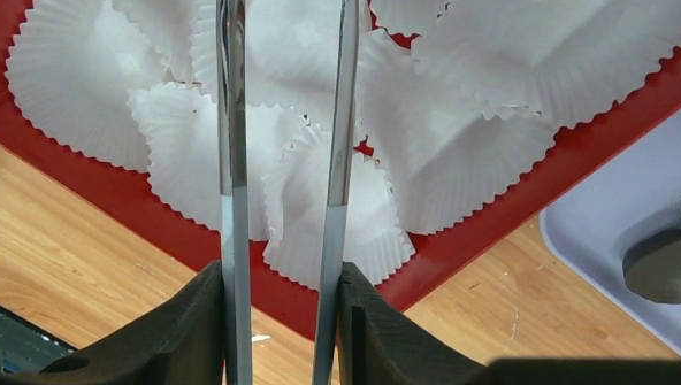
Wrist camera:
The z-distance from the camera to the point at (x=50, y=339) is 0.348 m.
The distance from the camera to the point at (x=117, y=52) is 0.200 m.
In the real scene, the point at (x=605, y=102) and the point at (x=651, y=271) are separated by 0.092 m, point to point.
The point at (x=609, y=199) and the point at (x=550, y=312) sit about 0.074 m from each other.
Between the point at (x=609, y=199) and the point at (x=550, y=312), the one lying at greater depth is the point at (x=550, y=312).
Judging by eye, the point at (x=651, y=271) is 0.215 m from the camera.
Measured point to point, the point at (x=395, y=153) and the point at (x=50, y=339) are 0.306 m apart.
The camera is separated from the point at (x=395, y=153) by 0.200 m.
